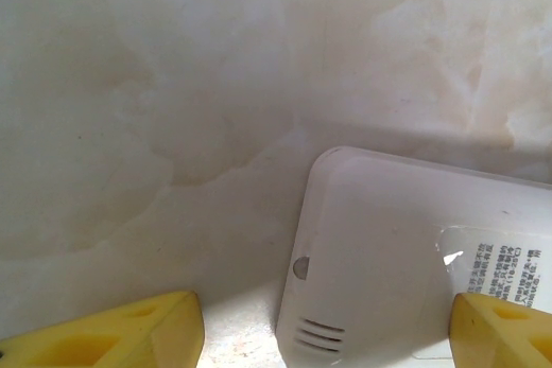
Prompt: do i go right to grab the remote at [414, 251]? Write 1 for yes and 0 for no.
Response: 1

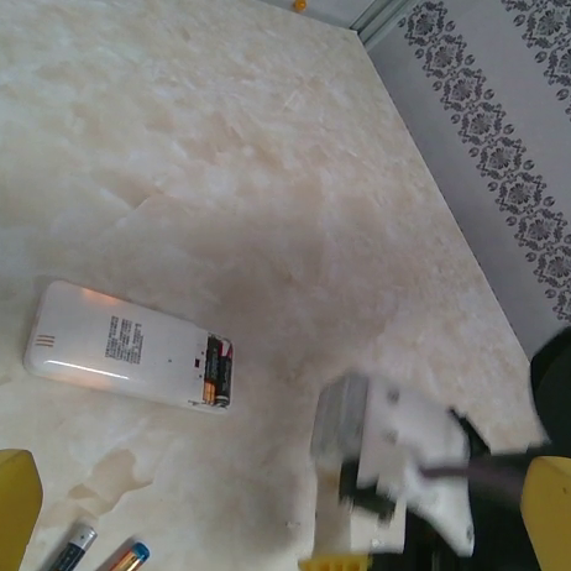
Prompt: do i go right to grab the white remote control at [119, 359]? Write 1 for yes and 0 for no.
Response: 0

